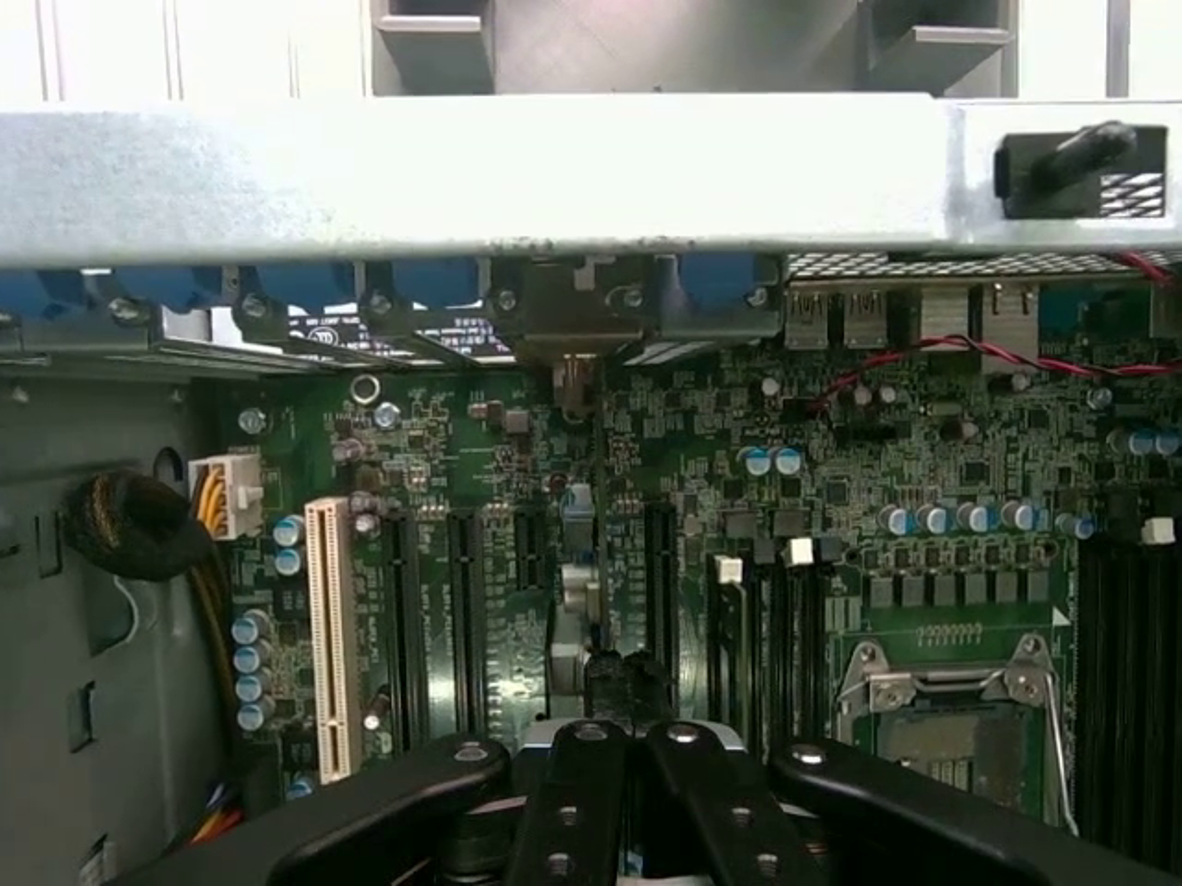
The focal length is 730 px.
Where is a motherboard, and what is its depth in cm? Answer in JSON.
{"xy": [839, 534], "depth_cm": 23.4}
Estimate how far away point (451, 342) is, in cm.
14.6
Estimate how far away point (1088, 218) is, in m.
0.081
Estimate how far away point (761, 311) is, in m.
0.120
